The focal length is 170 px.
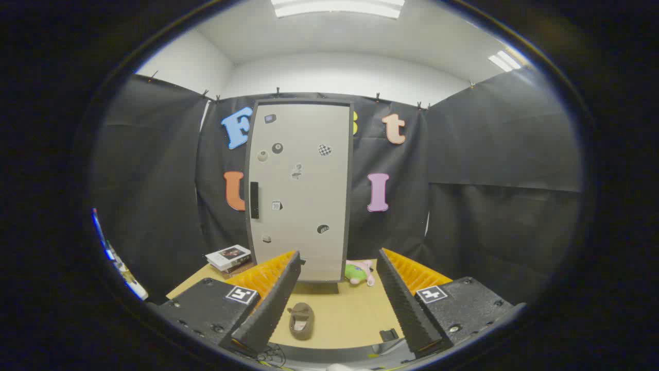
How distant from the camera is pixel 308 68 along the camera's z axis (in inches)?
41.00

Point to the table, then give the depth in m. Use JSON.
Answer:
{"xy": [350, 314], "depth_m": 0.499}

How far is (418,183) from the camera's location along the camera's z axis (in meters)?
1.18

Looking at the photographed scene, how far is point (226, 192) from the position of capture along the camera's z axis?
1.00 metres

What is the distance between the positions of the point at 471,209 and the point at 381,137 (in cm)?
84.8

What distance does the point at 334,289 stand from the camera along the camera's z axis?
693mm

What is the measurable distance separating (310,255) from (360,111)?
112.4 centimetres

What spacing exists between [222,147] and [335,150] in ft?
3.15

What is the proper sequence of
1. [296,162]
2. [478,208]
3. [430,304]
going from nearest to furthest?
[430,304] < [296,162] < [478,208]

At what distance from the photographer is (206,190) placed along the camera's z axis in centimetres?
96.3

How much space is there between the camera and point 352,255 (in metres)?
1.19

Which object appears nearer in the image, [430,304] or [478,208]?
[430,304]

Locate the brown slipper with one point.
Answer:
(301,320)

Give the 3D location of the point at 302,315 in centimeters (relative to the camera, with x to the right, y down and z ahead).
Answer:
(-11.4, 51.3, 44.4)

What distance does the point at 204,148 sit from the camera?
0.95 metres

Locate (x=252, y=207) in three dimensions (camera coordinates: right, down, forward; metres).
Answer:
(-0.277, 0.059, 0.522)

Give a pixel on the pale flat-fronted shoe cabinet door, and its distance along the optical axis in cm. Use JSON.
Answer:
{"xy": [298, 190], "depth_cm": 55.1}

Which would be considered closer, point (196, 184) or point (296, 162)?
point (296, 162)

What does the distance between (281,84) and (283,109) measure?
860mm

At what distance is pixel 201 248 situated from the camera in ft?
3.01
